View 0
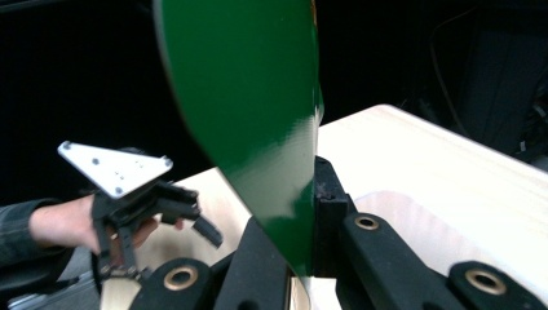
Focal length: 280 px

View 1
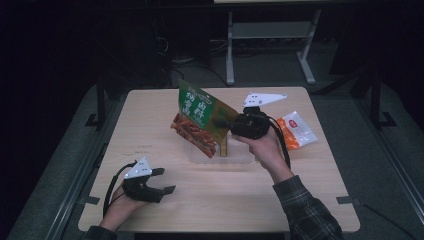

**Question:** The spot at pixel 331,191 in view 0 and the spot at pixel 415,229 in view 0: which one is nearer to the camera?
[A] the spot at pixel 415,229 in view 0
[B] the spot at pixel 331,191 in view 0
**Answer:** B

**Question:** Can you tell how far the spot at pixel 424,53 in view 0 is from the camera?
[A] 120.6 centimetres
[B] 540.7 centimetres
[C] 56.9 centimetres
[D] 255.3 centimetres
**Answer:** A

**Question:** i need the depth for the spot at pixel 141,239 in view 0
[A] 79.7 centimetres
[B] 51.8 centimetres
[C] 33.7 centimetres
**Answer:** C

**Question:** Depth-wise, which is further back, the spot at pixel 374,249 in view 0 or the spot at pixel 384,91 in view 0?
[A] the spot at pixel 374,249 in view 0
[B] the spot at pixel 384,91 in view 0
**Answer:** B

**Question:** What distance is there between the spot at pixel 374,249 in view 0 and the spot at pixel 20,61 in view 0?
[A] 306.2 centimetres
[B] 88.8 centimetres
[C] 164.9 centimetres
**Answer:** B

